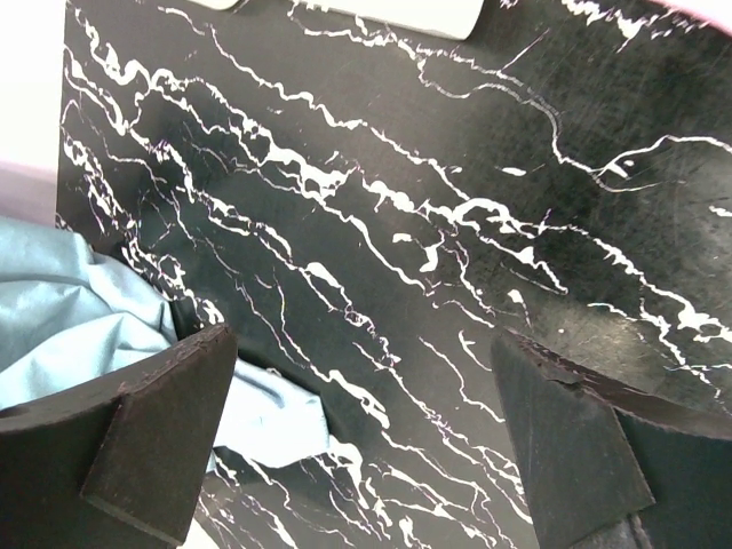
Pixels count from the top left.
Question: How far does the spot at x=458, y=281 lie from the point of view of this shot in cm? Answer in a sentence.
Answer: Seen from the camera, the spot at x=458, y=281 lies at a depth of 23.3 centimeters.

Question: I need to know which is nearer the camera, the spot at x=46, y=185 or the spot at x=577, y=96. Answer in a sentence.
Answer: The spot at x=46, y=185 and the spot at x=577, y=96 differ in depth, and the closer of them is the spot at x=577, y=96.

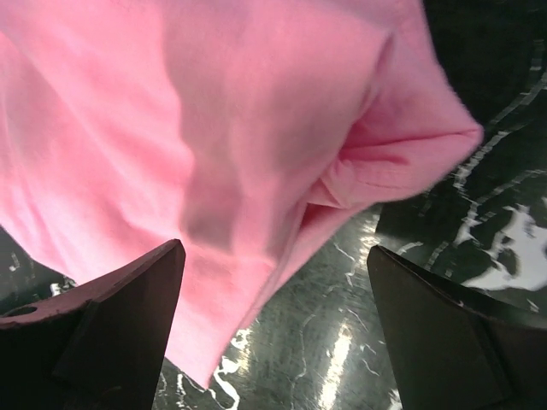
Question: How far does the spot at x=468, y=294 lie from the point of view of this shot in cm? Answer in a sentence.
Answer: Seen from the camera, the spot at x=468, y=294 lies at a depth of 8.8 centimeters.

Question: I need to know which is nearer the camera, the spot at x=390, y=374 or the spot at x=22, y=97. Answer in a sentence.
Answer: The spot at x=390, y=374 and the spot at x=22, y=97 differ in depth, and the closer of them is the spot at x=22, y=97.

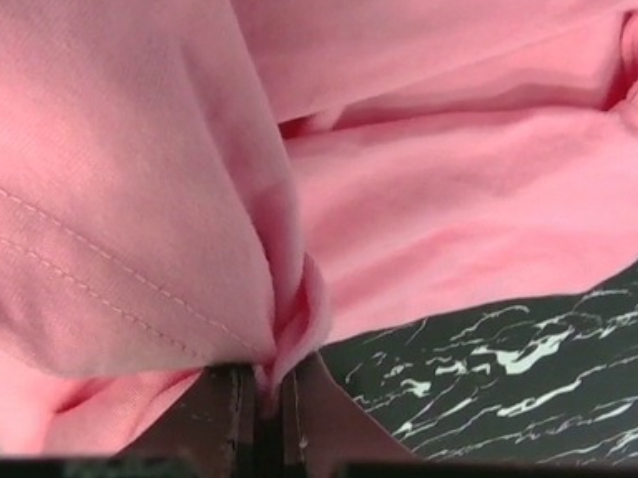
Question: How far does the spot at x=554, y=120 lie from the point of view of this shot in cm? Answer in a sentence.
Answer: Seen from the camera, the spot at x=554, y=120 lies at a depth of 20.7 centimeters.

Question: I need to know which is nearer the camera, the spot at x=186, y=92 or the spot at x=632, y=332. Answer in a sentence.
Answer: The spot at x=186, y=92 and the spot at x=632, y=332 differ in depth, and the closer of them is the spot at x=186, y=92.

